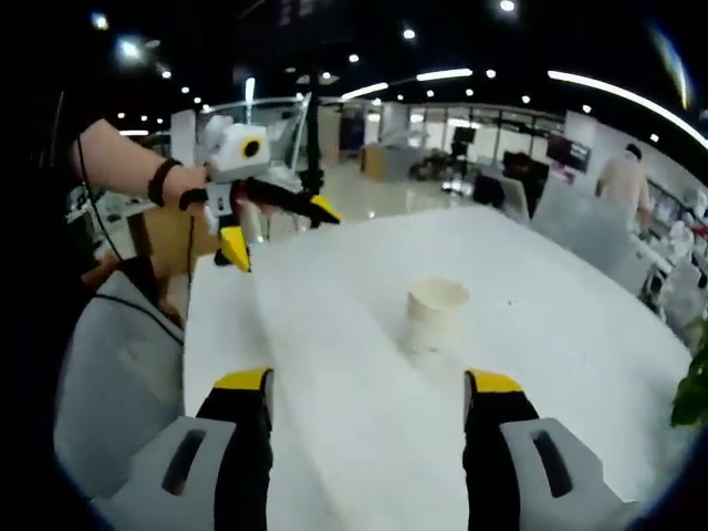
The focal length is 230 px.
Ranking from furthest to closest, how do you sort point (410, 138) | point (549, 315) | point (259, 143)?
point (410, 138), point (549, 315), point (259, 143)

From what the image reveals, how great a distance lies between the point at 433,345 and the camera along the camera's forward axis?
0.888 ft

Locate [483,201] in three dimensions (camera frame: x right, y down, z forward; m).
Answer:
(2.161, -1.247, 3.803)

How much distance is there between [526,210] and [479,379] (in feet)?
6.891

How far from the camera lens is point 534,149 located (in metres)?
3.682

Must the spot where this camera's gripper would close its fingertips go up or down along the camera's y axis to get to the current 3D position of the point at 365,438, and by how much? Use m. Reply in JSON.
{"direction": "down", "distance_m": 0.131}

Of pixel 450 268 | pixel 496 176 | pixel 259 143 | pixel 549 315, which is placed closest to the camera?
pixel 259 143

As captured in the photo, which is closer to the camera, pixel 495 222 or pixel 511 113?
pixel 495 222

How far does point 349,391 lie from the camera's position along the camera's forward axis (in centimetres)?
26.6

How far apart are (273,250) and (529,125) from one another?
577.0cm

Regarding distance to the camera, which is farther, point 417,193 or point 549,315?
point 417,193

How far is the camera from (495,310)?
15.82 inches

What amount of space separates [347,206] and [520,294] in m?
3.276

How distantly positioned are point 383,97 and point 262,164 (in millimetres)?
5954

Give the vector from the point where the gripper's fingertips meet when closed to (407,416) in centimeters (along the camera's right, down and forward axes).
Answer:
(3.8, 11.8, 10.8)

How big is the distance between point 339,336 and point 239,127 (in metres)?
0.316

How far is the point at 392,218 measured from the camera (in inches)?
31.02

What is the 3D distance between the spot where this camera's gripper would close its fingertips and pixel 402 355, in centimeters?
20.5

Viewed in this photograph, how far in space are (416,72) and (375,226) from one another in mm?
4880

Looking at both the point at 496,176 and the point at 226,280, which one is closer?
the point at 226,280

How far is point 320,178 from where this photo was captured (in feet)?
2.416

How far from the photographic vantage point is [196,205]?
0.229 meters

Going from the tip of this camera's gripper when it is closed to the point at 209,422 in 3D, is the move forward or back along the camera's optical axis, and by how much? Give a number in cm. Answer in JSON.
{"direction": "back", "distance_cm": 7.4}

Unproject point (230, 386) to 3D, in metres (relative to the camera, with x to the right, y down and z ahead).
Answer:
(-0.057, 0.049, 0.078)

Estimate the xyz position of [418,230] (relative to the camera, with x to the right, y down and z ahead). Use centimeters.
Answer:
(16.3, -12.2, 71.1)

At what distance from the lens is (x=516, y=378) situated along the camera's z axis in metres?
0.268

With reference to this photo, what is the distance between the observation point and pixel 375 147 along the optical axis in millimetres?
4694
